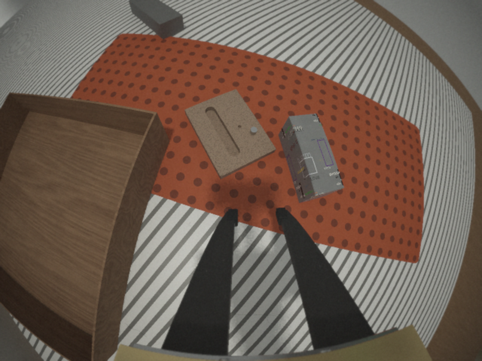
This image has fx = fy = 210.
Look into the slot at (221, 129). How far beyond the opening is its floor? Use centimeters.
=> 0.8
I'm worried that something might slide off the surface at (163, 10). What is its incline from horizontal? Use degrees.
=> 0
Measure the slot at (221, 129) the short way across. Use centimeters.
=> 1.3
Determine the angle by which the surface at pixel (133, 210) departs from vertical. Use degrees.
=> 0
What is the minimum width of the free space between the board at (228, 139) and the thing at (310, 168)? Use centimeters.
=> 1.2
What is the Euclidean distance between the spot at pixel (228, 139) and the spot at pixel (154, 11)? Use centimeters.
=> 28.6
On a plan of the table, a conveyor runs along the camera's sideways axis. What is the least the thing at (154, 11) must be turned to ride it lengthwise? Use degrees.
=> 50
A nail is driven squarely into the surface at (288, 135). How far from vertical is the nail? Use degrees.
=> 90
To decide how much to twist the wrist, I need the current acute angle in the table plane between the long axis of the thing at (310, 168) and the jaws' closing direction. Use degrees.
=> 77
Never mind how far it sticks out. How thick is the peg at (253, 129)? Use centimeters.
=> 0.8
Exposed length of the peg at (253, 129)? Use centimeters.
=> 0.7
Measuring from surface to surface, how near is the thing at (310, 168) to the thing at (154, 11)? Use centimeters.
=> 26.0
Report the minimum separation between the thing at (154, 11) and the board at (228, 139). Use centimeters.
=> 17.2
